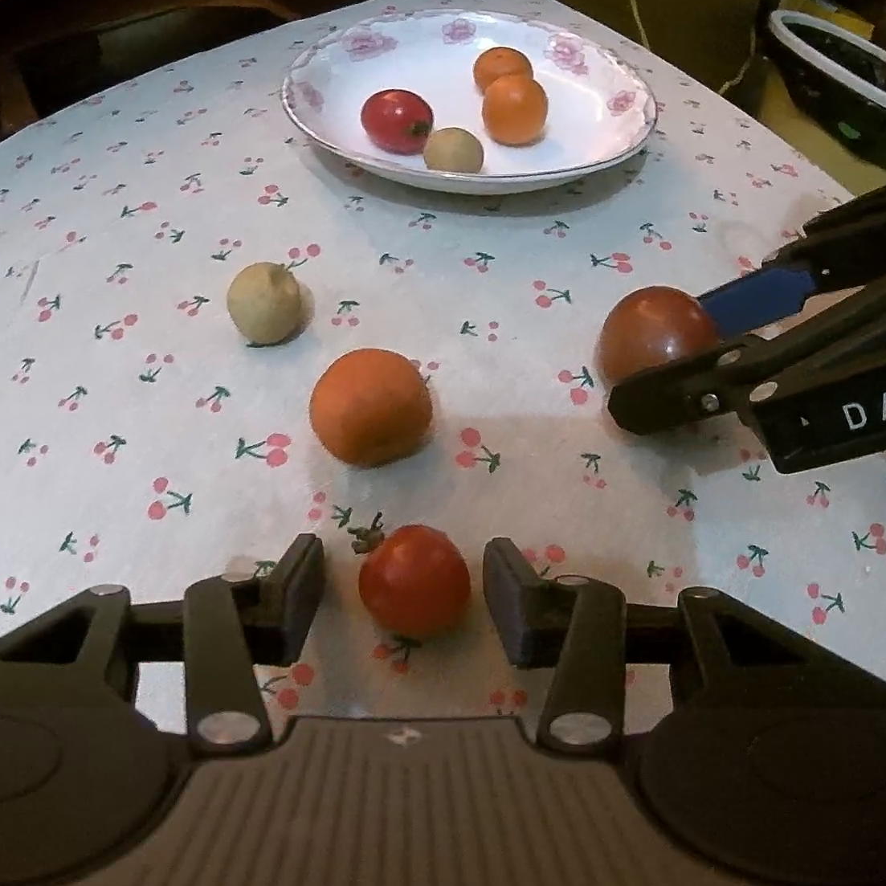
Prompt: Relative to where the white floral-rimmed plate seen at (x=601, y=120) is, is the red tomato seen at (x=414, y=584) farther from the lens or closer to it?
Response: Closer

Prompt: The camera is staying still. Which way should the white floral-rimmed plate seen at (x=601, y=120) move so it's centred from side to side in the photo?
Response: Left

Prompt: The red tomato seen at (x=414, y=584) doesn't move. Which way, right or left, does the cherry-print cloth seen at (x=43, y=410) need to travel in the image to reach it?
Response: Right

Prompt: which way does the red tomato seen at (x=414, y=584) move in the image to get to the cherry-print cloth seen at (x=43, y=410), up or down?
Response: Up

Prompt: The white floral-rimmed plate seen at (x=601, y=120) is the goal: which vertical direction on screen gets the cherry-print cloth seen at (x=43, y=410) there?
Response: Up

